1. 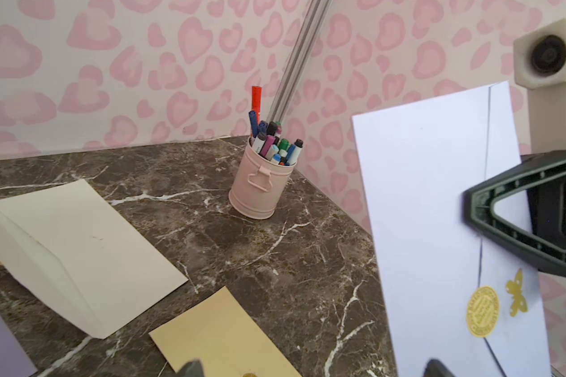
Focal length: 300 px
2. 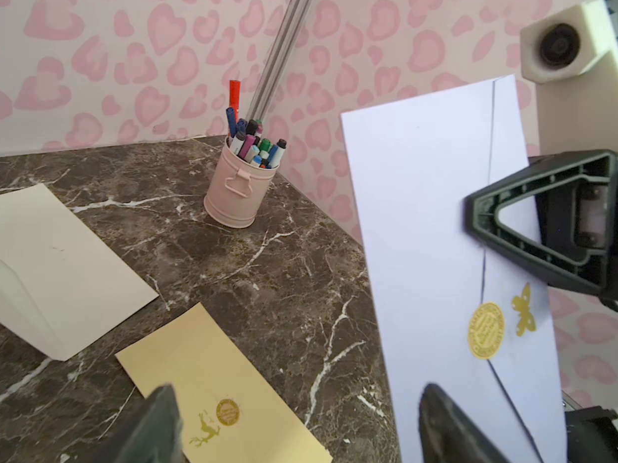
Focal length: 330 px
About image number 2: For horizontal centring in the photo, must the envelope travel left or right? Right.
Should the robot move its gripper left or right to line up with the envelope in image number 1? Left.
